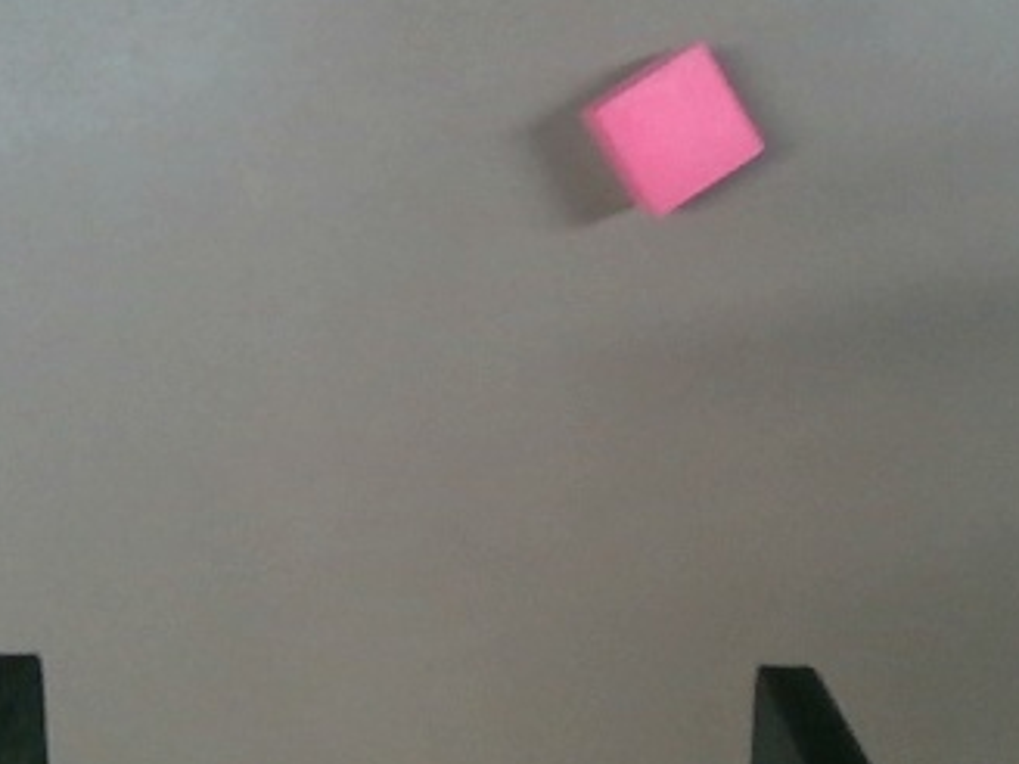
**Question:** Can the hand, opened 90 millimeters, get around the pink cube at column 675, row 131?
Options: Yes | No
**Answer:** Yes

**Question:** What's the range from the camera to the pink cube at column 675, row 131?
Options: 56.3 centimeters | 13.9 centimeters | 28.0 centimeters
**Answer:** 56.3 centimeters

